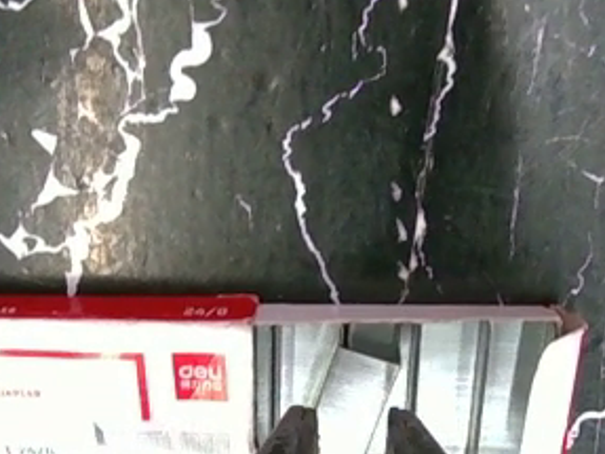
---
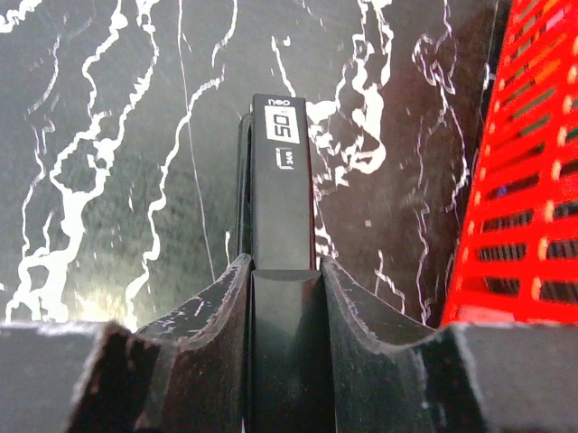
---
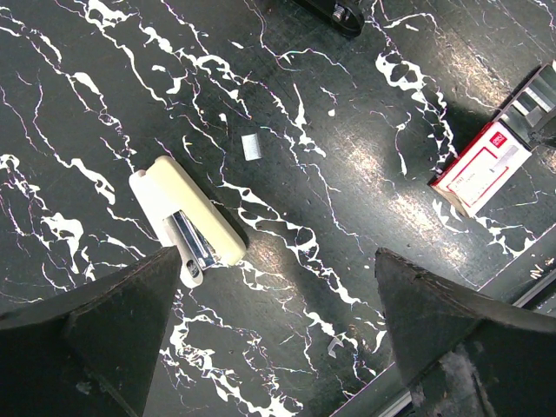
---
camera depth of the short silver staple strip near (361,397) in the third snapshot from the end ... 15.6 centimeters
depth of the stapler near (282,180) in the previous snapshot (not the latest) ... 14.2 centimeters
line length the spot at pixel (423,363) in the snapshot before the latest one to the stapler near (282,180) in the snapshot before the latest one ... 10.5 centimeters
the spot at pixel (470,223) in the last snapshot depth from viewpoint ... 28.2 centimeters
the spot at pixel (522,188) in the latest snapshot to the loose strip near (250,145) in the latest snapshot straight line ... 22.8 centimeters
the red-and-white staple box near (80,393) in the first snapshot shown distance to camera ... 15.7 centimeters
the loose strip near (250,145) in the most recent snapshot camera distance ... 28.5 centimeters
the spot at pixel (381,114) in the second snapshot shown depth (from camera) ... 20.0 centimeters
